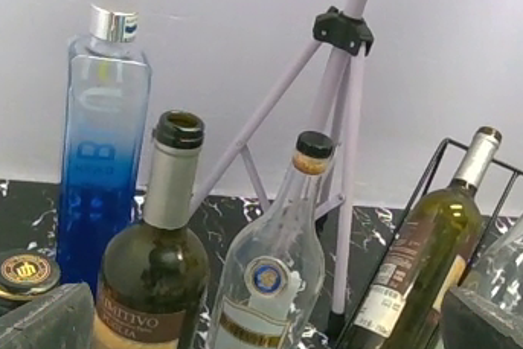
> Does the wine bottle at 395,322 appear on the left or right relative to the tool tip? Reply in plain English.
With the gripper as reference, the wine bottle at 395,322 sits to the right.
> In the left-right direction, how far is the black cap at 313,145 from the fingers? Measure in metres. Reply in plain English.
The side-to-side move that centers the gripper on the black cap at 313,145 is 0.03 m to the right.
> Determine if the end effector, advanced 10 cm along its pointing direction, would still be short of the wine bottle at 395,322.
Yes
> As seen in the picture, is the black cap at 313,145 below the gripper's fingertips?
No.
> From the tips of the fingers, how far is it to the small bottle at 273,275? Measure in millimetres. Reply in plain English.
From the fingertips, the distance to the small bottle at 273,275 comes to 346 mm.
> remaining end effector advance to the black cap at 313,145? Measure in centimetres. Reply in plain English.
The approach depth from the fingertips to the black cap at 313,145 is about 26 cm.
